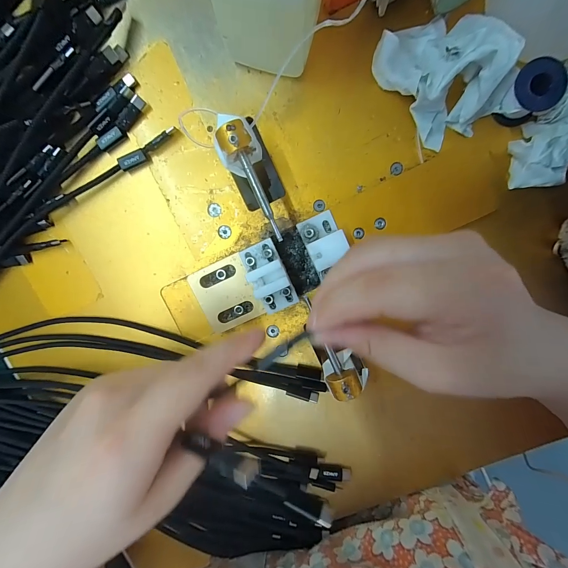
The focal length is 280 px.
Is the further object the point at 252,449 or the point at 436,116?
the point at 252,449

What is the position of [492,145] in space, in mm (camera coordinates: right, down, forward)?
(145, -97, 192)

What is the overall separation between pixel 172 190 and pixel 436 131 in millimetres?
192

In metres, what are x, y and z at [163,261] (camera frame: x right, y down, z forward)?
(-0.093, -0.018, 0.213)

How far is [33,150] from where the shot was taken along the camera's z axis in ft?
0.617

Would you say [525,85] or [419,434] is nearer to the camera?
[525,85]

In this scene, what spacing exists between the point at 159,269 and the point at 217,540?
9.29 inches

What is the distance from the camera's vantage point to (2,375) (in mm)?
230

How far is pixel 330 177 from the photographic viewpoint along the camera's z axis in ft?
0.661

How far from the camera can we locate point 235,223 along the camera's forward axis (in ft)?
0.679

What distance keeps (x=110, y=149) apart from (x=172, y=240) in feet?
0.256

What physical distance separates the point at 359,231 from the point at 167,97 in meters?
0.166

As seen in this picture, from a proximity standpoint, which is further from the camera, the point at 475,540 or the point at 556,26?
the point at 475,540

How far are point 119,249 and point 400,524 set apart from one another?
0.967 feet

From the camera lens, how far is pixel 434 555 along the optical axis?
0.180 m

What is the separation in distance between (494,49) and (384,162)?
0.247ft

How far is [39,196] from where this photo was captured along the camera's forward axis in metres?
0.199

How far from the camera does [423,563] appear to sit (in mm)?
181

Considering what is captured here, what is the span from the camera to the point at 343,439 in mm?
233

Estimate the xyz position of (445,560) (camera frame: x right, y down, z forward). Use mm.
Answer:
(103, 176, 177)

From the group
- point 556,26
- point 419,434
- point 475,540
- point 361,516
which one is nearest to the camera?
point 556,26

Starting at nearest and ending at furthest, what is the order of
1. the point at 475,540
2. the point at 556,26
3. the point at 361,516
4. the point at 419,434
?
the point at 556,26
the point at 475,540
the point at 419,434
the point at 361,516

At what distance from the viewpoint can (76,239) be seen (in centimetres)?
21.2
